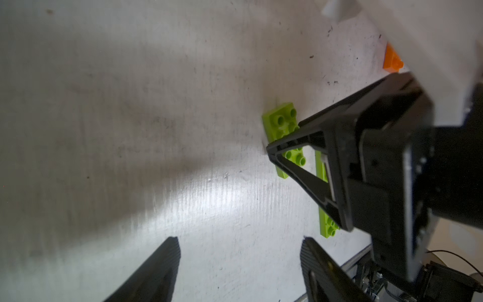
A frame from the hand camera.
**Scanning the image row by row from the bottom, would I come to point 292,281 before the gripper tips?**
Yes.

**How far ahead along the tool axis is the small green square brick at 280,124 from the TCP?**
Along the tool axis, the small green square brick at 280,124 sits beyond the tool tip by 8.3 cm.

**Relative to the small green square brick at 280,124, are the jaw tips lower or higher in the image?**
In the image, the jaw tips appear lower than the small green square brick at 280,124.

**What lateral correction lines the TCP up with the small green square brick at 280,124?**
Compared with the fingertips, the small green square brick at 280,124 sits off to the side by 3.6 cm right.

